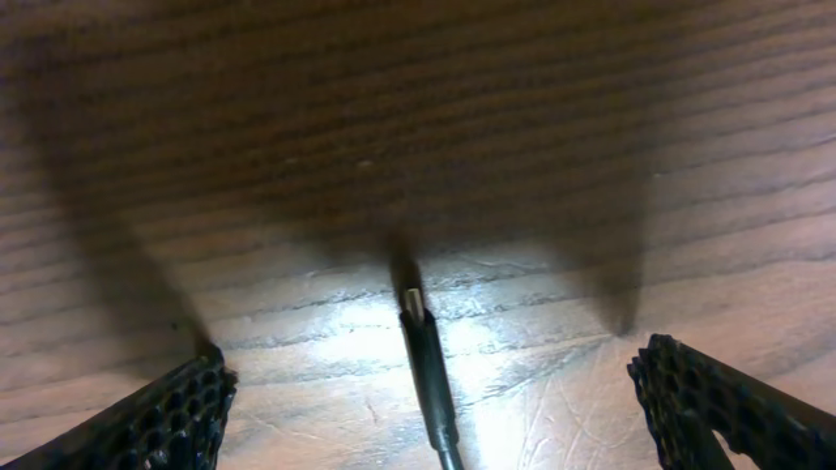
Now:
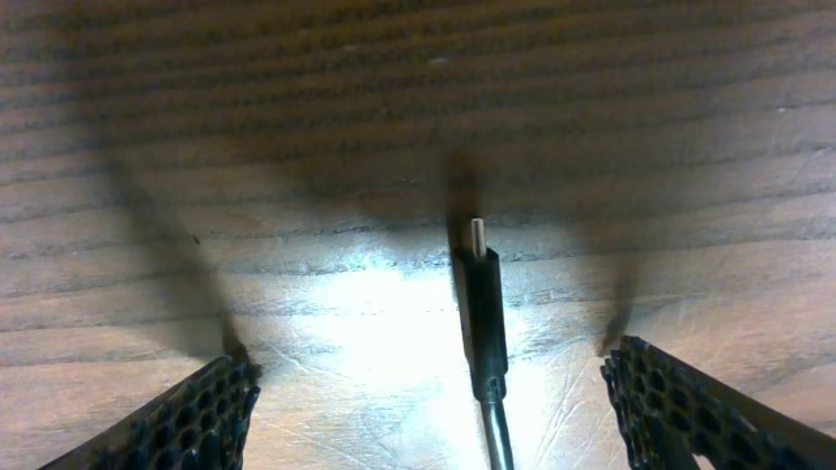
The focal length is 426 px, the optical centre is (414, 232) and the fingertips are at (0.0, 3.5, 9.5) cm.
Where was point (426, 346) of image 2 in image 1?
[391, 400]
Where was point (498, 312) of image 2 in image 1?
[438, 369]
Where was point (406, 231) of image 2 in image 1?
[359, 301]
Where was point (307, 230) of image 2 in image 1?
[270, 308]
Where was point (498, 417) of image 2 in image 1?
[454, 462]
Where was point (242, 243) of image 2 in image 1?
[214, 325]
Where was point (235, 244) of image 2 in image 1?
[209, 326]
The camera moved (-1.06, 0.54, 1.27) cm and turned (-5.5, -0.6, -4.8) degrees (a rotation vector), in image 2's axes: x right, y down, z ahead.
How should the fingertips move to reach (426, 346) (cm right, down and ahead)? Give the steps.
Match in image 1: (391, 400)
Lens distortion: small
With the camera's turn undone = (391, 400) rotated by (5.5, 0.6, 4.8) degrees = (384, 352)
Disparity in x = 384 - 426 = -42 px
Pixels from centre = 384 - 414 = -30 px
Depth = (focal length * move right - pixels from centre * move ahead) / disparity = (426 * (-1.06) - (-30) * 1.27) / (-42) = (-451.56 - (-38.1)) / (-42) = -413.46 / (-42) = 9.8 cm
Right of the camera = (x - centre x) * depth / focal length = (426 - 414) * 9.8 / 426 = 0.3 cm
Down from the camera = (y - centre y) * depth / focal length = (346 - 232) * 9.8 / 426 = 2.6 cm
From the fingertips = (right, down, depth) - fingertips = (0.3, 2.6, 9.8) - (0.0, 3.5, 9.5) = (0.3, -0.9, 0.3) cm
If I closed now, would that point be between the fingertips? maybe
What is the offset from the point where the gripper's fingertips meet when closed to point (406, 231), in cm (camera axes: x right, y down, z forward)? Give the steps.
Match in image 1: (359, 301)
Lens distortion: small
With the camera's turn undone = (359, 301) rotated by (5.5, 0.6, 4.8) degrees = (360, 255)
Disparity in x = 360 - 406 = -46 px
Pixels from centre = 360 - 414 = -54 px
Depth = (focal length * move right - pixels from centre * move ahead) / disparity = (426 * (-1.06) - (-54) * 1.27) / (-46) = (-451.56 - (-68.58)) / (-46) = -382.98 / (-46) = 8.3 cm
Right of the camera = (x - centre x) * depth / focal length = (406 - 414) * 8.3 / 426 = -0.2 cm
Down from the camera = (y - centre y) * depth / focal length = (231 - 232) * 8.3 / 426 = 0.0 cm
From the fingertips = (right, down, depth) - fingertips = (-0.2, 0.0, 8.3) - (0.0, 3.5, 9.5) = (-0.2, -3.5, -1.2) cm
If I closed now, would that point be between the fingertips? no
